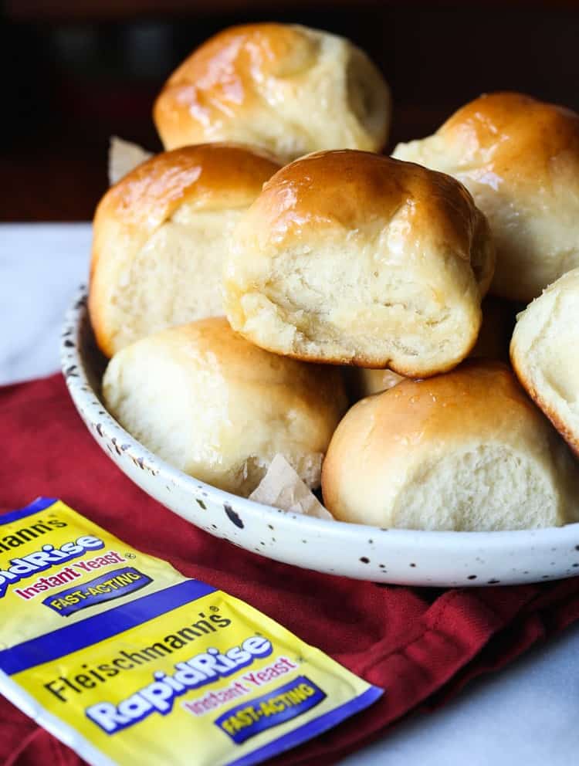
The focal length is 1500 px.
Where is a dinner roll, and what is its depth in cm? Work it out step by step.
Location: (360, 266)
Opposite edges: (228, 254), (490, 275)
Span in pixels = sqrt((490 - 228)^2 + (275 - 254)^2) = 263 px
True span: about 7.0 cm
Distance = focal length * true span / span in pixels = 1500 * 7.0 / 263 = 39.9 cm
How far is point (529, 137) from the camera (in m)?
0.435
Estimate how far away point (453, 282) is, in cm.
39.2
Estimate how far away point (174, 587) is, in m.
0.394
